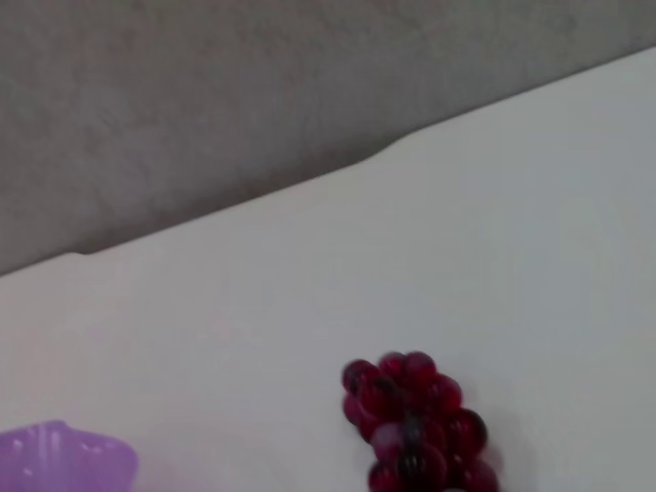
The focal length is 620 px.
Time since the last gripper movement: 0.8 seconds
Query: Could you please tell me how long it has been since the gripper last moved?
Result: 0.8 seconds.
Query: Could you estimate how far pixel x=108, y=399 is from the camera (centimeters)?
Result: 42.3 cm.
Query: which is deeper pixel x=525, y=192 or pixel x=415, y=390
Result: Pixel x=525, y=192.
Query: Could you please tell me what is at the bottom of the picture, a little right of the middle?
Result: It is a bunch of dark red grapes.
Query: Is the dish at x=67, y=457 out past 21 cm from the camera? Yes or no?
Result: Yes.
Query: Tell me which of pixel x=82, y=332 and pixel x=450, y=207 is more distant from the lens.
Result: Pixel x=82, y=332.
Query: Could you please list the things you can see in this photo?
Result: I can see a bunch of dark red grapes, part of a shiny purple object, a white surface and a mottled grey area behind it.
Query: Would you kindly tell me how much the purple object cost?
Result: I can't tell from the photo.
